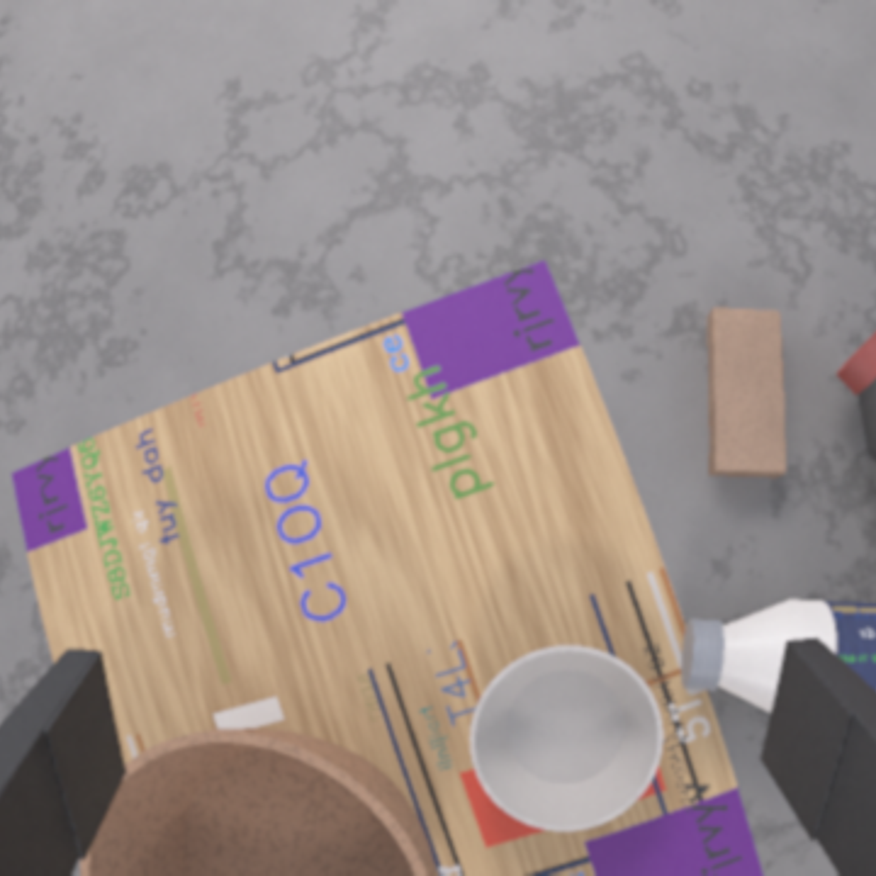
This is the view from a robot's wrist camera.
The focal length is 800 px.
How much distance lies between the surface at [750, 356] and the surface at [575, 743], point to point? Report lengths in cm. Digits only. 19.4
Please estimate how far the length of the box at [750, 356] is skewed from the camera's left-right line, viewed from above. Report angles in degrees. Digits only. 87
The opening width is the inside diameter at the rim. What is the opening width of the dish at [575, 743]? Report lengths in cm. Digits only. 7.7
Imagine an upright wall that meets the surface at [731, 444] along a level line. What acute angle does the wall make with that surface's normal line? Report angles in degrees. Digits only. 0
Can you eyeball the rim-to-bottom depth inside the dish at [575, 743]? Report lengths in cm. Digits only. 3.0
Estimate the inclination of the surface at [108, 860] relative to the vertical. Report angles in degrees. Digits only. 7
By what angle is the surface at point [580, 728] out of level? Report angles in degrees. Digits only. 0
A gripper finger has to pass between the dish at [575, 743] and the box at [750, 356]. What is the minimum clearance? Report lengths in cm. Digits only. 9.4
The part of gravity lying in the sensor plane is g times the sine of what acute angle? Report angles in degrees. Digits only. 13
